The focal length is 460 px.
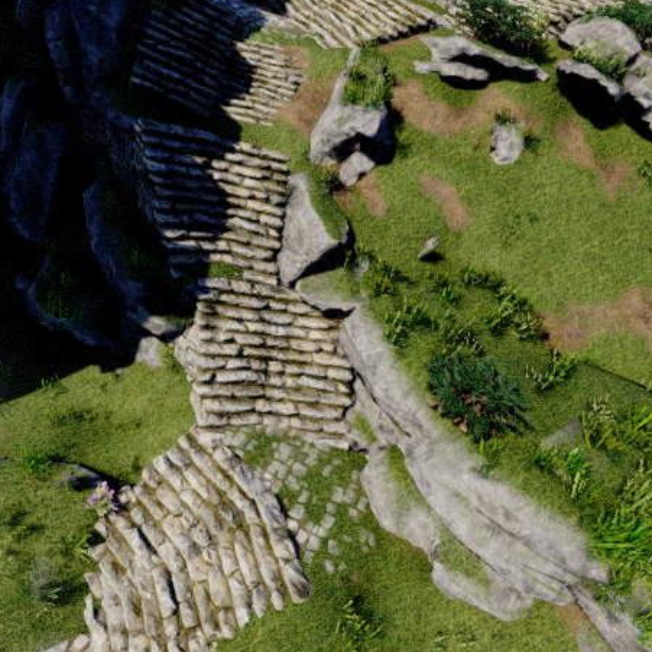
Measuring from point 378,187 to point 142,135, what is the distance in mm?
6355

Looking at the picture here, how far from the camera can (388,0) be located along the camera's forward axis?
1675cm

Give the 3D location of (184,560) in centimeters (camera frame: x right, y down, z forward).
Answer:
(-280, 464, 869)

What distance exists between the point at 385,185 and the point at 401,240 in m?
1.76

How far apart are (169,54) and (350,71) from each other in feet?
16.8

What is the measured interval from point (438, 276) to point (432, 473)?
6119 millimetres

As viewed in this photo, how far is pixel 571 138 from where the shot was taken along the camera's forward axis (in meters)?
14.8

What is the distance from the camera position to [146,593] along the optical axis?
8.32m

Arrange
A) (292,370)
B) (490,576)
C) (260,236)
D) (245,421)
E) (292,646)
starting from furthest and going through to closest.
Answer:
(260,236)
(292,370)
(245,421)
(490,576)
(292,646)

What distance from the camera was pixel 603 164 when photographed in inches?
579

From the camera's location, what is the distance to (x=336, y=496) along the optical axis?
32.5 ft

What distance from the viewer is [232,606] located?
8099 mm

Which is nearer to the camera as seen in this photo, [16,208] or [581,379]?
[581,379]

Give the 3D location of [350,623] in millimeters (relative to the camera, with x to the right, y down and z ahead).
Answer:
(433, 5322, 7836)

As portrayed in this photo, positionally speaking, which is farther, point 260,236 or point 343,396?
point 260,236

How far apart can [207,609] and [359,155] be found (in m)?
11.8

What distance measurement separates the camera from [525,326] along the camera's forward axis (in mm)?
12142

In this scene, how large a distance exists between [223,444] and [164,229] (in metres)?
5.33

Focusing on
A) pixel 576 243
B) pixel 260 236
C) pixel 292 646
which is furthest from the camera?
pixel 576 243

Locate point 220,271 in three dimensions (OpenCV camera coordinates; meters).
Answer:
(-2.69, -1.35, 11.79)

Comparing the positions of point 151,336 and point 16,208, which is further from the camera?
point 16,208

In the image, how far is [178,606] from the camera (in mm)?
8175

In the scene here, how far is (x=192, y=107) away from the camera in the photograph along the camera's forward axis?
13400mm
